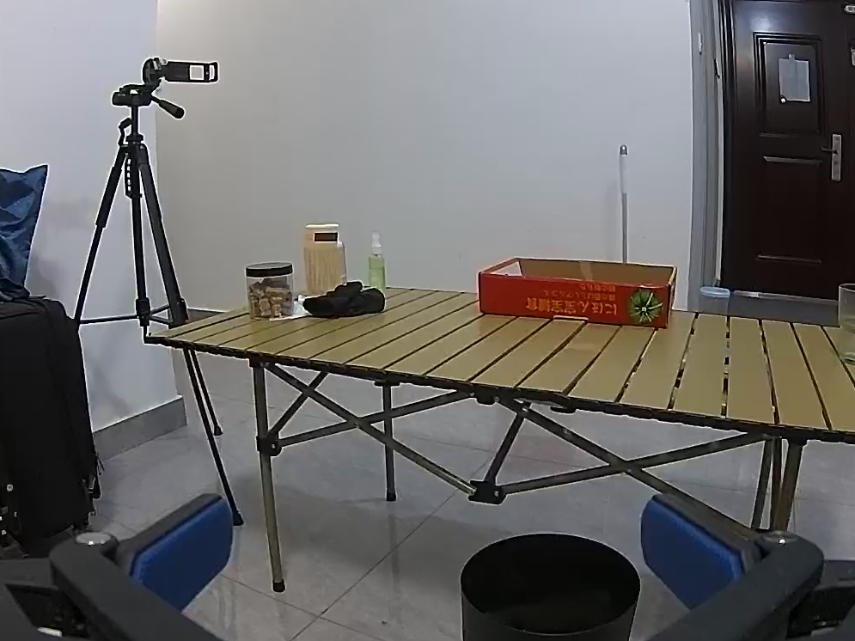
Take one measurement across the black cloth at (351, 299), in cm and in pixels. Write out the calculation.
Actual span ≈ 14.8 cm
Opposite edges: (303, 306), (383, 295)
Span in the image = √((383 - 303)² + (306 - 295)²) = 81 px
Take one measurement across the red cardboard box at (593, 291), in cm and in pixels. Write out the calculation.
Actual span ≈ 33.9 cm
Opposite edges: (477, 283), (672, 297)
Span in the image = √((672 - 477)² + (297 - 283)²) = 196 px
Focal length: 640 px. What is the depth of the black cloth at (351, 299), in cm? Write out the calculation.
Depth = focal length · actual span / span in the image = 640 · 14.8 / 81 = 116.9 cm
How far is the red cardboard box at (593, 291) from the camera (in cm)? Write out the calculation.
Depth = focal length · actual span / span in the image = 640 · 33.9 / 196 = 110.7 cm
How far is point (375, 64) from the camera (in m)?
2.53
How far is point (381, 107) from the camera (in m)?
2.57
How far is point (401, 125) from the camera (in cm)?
254.0
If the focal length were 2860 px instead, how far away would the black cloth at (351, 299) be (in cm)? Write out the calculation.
Depth = focal length · actual span / span in the image = 2860 · 14.8 / 81 = 522.6 cm
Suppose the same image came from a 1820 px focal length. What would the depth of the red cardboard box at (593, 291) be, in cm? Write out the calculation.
Depth = focal length · actual span / span in the image = 1820 · 33.9 / 196 = 314.8 cm
